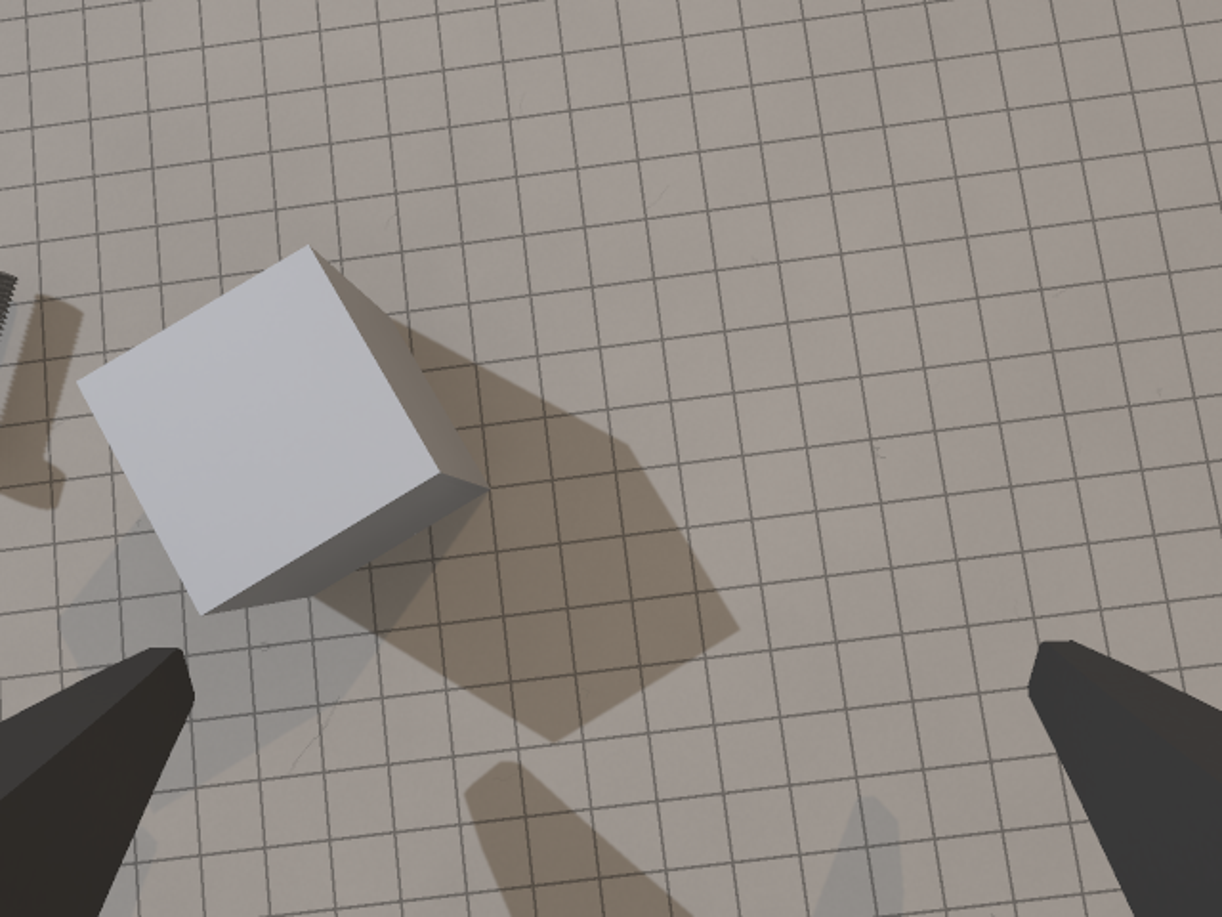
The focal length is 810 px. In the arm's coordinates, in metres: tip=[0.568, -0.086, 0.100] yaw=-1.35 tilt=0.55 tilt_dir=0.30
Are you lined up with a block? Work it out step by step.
Block: pixel (281, 438)
Going straight down, the gripper lands at: (618, 641)
Offset right in the image ≈ -0.040 m
Offset up in the image ≈ 0.028 m
Image right, in the arm's axes = (cos(yaw), sin(yaw)) = (cos(-1.35), sin(-1.35)) = (0.219, -0.976)
Image up, in the arm's axes = (-sin(yaw), cos(yaw)) = (0.976, 0.219)
Move = offset right × image right + offset up × image up = -0.040 × (0.219, -0.976) + 0.028 × (0.976, 0.219) = (0.019, 0.045) m
New position = tip + move = (0.568, -0.086) + (0.019, 0.045) = (0.587, -0.041) m
Length of the move = √(0.019² + 0.045²) = 0.049 m
Lined up (within 0.02 m)? 0.049 ≥ 0.02, so no
